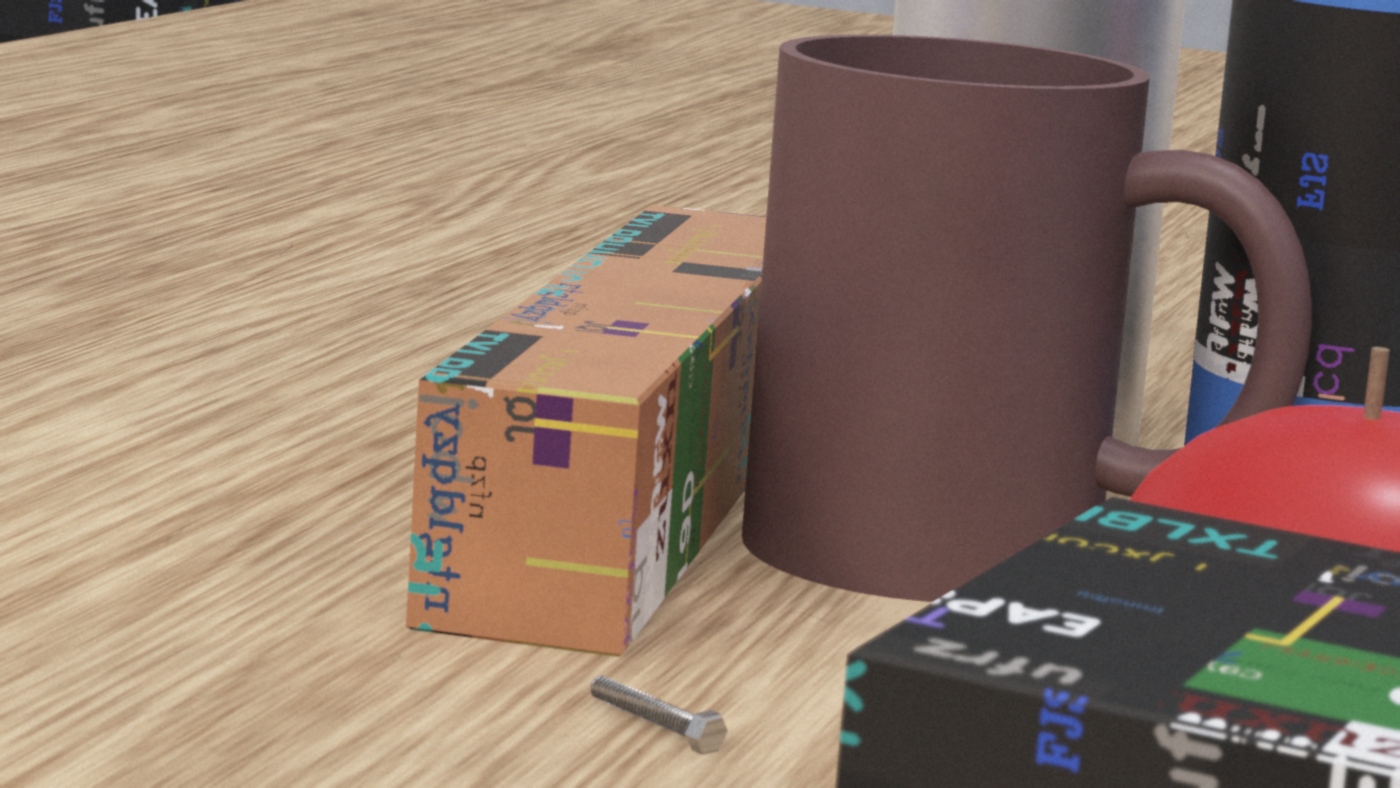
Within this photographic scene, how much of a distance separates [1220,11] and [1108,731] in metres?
3.723

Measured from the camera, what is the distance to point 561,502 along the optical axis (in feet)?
1.812

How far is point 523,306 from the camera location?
0.615 meters

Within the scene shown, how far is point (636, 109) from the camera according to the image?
1.200m

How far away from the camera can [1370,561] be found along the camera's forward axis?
41.5cm

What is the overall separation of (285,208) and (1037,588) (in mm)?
588

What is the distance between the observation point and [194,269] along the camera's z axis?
2.804 feet

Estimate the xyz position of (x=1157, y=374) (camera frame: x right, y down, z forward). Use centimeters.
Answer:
(11.6, -0.5, 81.3)

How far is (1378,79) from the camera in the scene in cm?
59.8

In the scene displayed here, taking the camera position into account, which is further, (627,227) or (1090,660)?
(627,227)

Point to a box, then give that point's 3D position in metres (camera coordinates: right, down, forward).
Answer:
(589, 439), at (-0.019, 0.008, 0.549)

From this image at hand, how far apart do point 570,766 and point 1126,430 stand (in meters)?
0.259

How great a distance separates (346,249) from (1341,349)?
1.193 ft

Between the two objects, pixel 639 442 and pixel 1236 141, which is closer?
pixel 639 442

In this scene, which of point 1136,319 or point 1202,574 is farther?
point 1136,319

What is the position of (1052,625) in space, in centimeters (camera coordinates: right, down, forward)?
(4.2, 2.7, 37.7)

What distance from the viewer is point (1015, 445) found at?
59.9 cm

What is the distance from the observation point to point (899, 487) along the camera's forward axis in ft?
1.965
